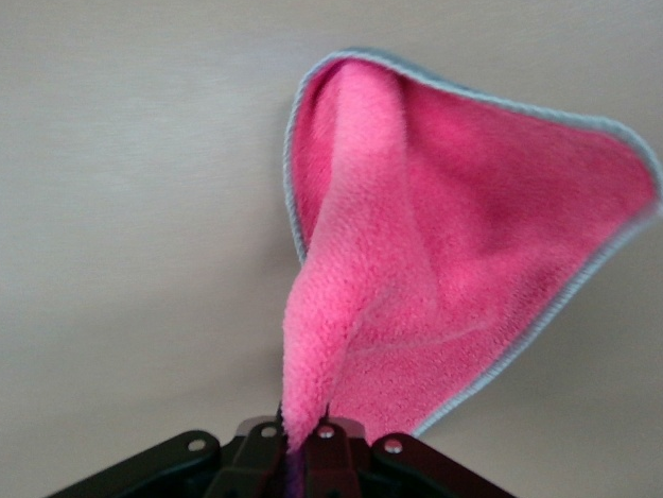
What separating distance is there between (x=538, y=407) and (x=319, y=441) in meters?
0.15

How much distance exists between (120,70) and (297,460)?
175 mm

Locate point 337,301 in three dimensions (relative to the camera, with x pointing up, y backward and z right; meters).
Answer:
(-0.018, -0.140, 0.002)

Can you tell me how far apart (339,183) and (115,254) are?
11.9 cm

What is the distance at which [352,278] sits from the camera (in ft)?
0.47

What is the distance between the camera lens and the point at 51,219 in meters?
0.20

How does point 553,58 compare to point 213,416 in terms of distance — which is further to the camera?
point 213,416

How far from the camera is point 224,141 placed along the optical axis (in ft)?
0.61

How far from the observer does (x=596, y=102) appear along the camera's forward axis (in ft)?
0.58

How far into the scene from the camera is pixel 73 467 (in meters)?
0.23

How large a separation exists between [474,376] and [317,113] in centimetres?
14.6

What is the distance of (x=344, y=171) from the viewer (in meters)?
0.16

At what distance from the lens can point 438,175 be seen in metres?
0.18

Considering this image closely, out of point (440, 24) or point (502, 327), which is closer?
point (440, 24)

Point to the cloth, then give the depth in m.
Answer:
[439,261], 0.189 m

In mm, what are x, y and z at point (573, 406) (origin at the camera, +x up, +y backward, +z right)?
(-81, -207, 124)

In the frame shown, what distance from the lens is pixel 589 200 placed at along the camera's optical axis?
0.18 metres
